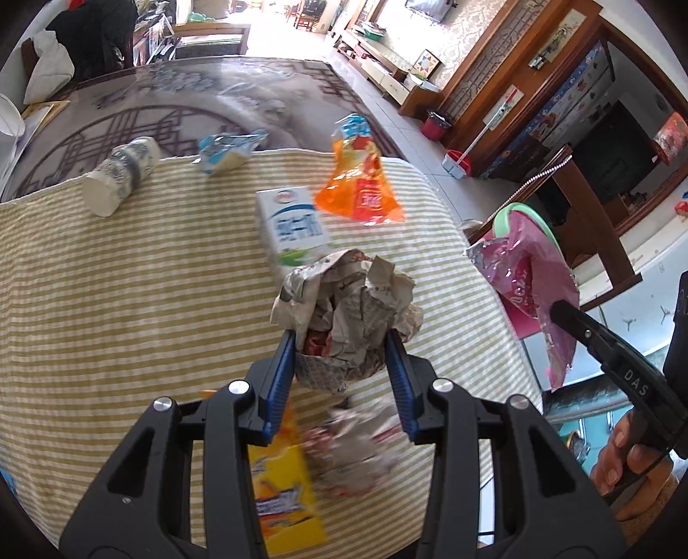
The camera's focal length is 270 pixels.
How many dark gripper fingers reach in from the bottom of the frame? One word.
Two
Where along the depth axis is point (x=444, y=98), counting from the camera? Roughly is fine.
205 cm
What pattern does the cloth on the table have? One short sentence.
It has thin stripes in a yellowish-olive tone and off-white.
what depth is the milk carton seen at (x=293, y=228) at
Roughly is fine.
22 cm
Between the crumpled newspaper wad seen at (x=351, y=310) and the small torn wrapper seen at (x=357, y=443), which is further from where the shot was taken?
the small torn wrapper
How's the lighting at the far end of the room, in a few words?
Very bright, washed out
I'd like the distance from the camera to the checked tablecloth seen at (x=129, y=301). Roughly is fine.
17 cm
